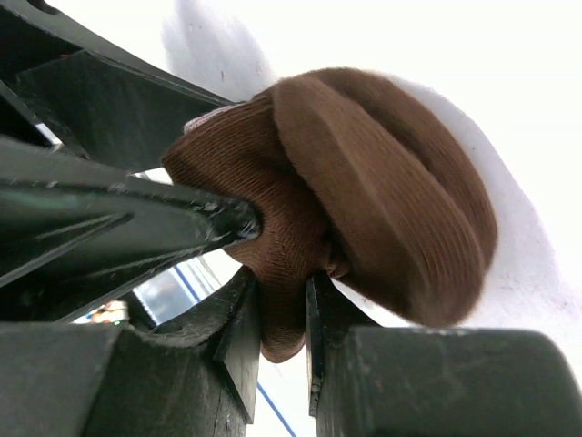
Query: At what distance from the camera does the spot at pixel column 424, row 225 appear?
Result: ~9.0 cm
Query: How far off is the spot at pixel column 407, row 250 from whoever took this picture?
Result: ~9.4 cm
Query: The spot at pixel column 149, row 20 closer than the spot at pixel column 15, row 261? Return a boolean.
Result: False
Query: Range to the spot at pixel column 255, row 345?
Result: ~11.0 cm
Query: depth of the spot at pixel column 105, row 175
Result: ~8.8 cm
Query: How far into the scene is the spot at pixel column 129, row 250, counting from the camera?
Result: ~10.5 cm
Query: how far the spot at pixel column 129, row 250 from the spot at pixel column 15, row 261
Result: ~2.8 cm
